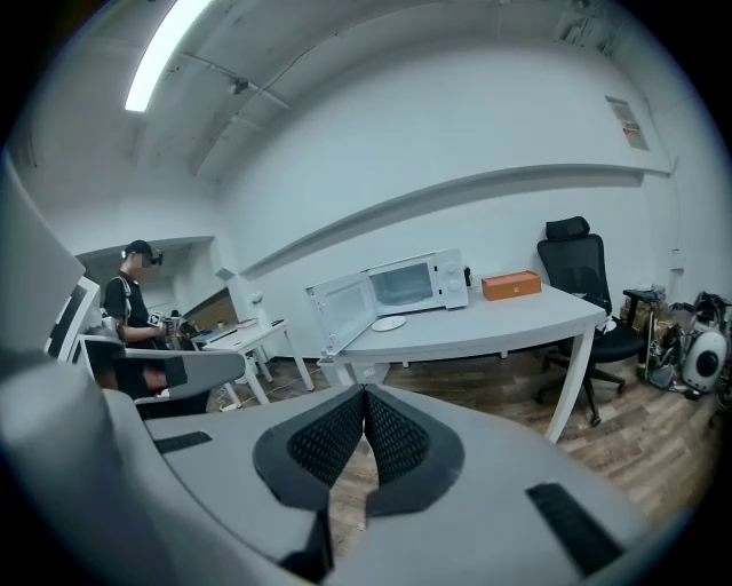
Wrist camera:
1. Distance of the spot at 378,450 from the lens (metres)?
0.086 metres.
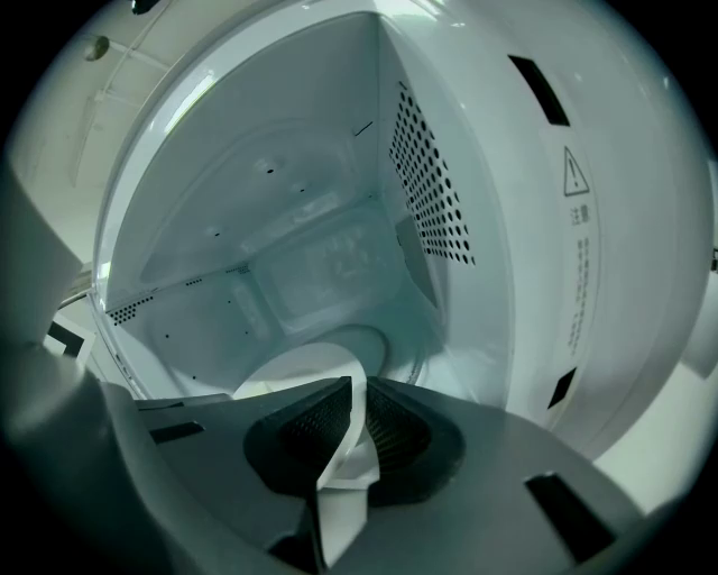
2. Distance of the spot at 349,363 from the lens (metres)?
0.136 metres.
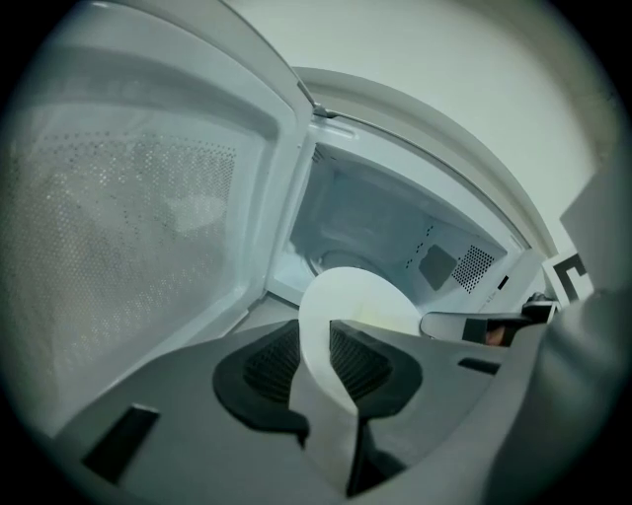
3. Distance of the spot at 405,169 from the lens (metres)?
0.119 metres.
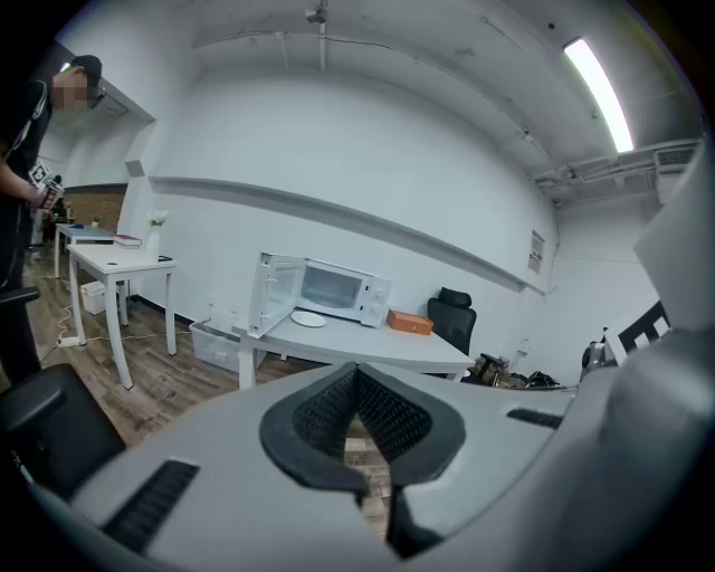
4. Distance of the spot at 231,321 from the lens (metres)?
1.361 metres.
